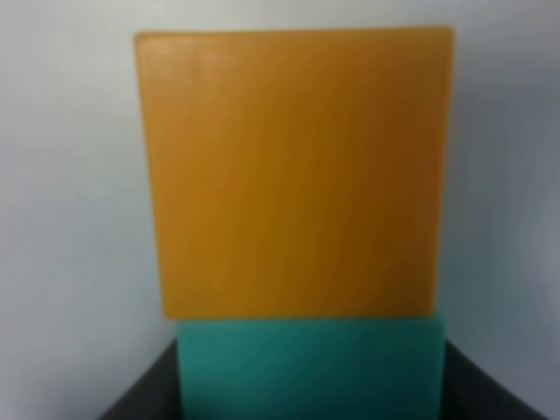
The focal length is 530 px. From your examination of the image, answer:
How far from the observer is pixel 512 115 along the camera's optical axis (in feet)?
0.37

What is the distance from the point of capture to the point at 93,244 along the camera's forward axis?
0.382 feet

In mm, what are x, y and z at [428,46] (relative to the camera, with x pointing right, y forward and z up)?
(20, 75, 23)

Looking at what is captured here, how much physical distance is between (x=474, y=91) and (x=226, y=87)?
58 millimetres

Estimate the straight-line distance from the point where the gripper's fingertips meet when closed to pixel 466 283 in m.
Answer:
0.04

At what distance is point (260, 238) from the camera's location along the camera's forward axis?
85 millimetres

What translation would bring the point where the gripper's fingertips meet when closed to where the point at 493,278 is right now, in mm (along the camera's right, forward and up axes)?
(45, 1, 14)

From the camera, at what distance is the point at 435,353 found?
0.301 ft

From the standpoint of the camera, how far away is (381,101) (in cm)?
7.8

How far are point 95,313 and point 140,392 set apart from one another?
3.0 centimetres

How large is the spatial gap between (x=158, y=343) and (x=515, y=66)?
0.321 ft

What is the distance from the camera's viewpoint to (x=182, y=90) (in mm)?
78

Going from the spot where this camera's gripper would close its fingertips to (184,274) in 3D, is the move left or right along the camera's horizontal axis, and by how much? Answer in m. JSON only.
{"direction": "left", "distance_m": 0.018}

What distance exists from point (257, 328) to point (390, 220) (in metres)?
0.03

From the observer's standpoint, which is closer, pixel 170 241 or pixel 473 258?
pixel 170 241

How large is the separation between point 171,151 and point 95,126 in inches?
1.42

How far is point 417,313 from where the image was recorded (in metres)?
0.09

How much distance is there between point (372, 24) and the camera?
106mm

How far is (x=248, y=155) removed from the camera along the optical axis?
8.1cm

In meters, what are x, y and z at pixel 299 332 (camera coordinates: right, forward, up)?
(0.003, 0.091, -0.021)

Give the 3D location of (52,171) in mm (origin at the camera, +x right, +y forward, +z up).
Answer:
(-48, 112, 8)

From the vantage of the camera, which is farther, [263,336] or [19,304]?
[19,304]

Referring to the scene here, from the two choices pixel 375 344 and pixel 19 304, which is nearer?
pixel 375 344
